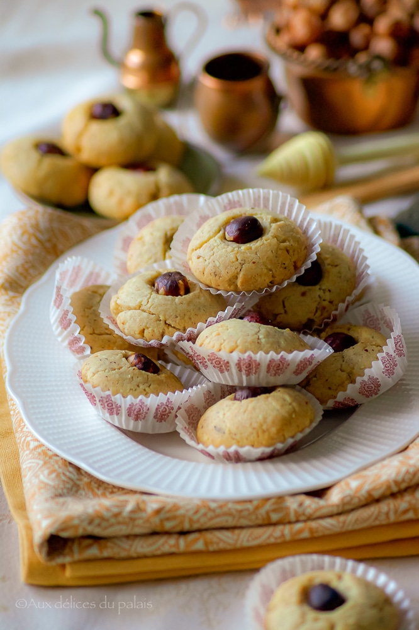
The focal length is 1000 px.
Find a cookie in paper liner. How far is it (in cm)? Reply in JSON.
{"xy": [247, 202], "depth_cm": 47.3}
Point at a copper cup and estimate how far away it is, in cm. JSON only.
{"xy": [236, 101], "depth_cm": 60.5}
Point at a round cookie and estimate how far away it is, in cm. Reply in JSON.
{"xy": [247, 256], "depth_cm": 43.2}
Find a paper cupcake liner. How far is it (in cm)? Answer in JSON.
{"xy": [258, 363], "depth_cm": 40.4}
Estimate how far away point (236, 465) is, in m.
0.397
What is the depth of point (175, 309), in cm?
43.1
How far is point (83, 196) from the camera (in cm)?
57.3
